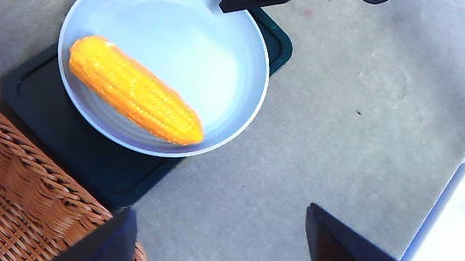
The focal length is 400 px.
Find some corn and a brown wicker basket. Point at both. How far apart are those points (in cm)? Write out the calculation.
Corn: pixel (119, 80), depth ≈ 34.5 cm
Brown wicker basket: pixel (10, 210), depth ≈ 33.0 cm
Offset in the image plane ≈ 13.9 cm
Depth offset = 34.5 - 33.0 = 1.5 cm
Straight-line distance = √(offset in the image plane² + depth offset²) = √(13.9² + 1.5²) = 14.0 cm
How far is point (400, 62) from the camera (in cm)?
50.4
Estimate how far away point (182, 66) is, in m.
0.419
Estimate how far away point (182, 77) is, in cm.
41.5
